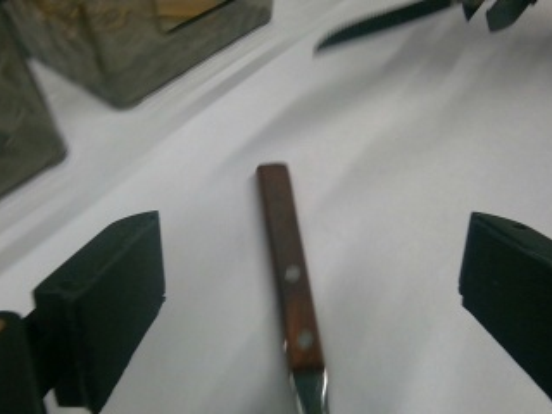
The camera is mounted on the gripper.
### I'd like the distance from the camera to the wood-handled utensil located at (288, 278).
0.149 m

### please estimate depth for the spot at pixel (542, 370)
0.071 m

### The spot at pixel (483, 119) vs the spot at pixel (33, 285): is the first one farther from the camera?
yes

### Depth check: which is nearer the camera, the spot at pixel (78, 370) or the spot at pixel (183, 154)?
the spot at pixel (78, 370)

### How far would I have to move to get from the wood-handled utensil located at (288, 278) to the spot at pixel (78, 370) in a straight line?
0.093 m

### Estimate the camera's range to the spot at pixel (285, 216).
0.166 m

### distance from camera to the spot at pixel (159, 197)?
0.178 m

